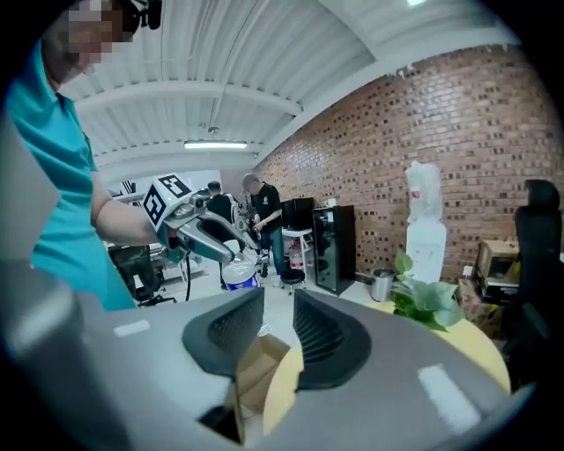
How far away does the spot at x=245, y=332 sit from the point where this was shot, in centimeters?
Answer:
Depth: 8.4 cm.
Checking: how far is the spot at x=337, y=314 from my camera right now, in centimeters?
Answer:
About 6.0 cm from the camera.
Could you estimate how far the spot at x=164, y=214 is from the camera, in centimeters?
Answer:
18.5 cm, roughly.
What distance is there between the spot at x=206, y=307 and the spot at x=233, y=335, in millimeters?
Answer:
About 28 mm apart.
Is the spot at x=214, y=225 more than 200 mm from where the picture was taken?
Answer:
Yes
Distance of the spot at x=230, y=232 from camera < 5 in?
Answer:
No
